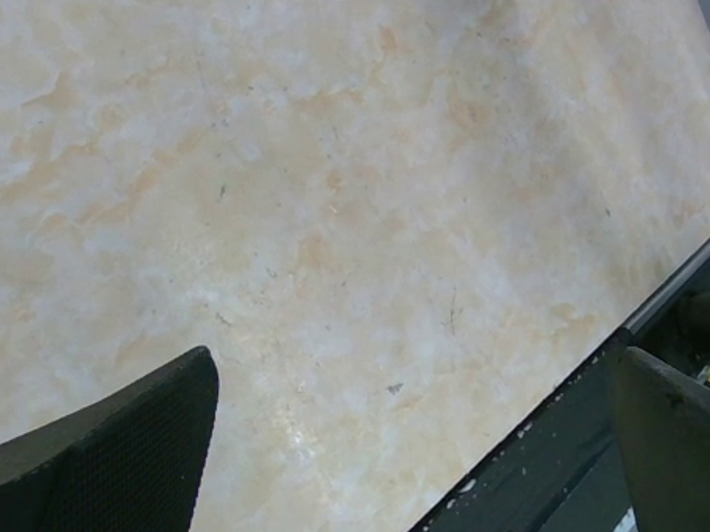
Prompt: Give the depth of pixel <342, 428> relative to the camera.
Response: 395 millimeters

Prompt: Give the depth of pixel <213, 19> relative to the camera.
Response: 391 millimeters

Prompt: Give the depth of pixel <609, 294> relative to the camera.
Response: 541 millimeters

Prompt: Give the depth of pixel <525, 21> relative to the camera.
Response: 535 millimeters

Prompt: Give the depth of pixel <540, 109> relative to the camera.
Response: 529 millimeters

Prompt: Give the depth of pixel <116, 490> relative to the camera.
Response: 101 millimeters

